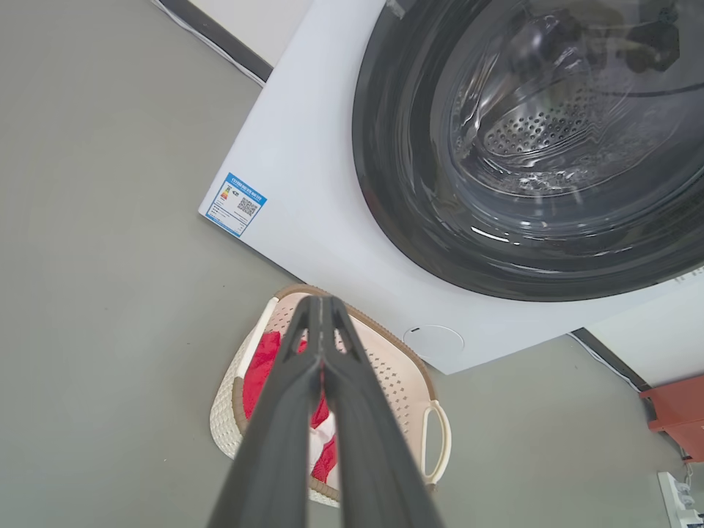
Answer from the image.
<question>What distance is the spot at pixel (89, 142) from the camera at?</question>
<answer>About 0.552 m</answer>
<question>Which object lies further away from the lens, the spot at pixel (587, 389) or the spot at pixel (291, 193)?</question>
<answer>The spot at pixel (587, 389)</answer>
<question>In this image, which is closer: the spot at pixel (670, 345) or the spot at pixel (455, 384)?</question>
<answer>The spot at pixel (455, 384)</answer>
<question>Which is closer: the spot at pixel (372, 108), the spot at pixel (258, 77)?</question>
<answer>The spot at pixel (372, 108)</answer>
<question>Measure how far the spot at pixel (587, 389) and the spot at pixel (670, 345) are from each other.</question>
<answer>About 0.306 m</answer>
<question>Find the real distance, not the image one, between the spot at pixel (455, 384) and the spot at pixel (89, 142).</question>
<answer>About 0.849 m</answer>
